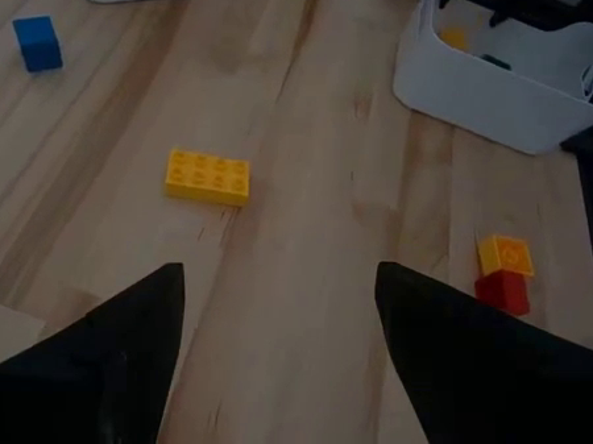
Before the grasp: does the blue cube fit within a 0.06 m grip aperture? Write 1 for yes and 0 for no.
1
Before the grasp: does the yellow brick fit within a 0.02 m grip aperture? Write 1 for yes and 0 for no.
0
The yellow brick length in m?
About 0.06 m
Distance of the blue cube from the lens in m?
About 0.34 m
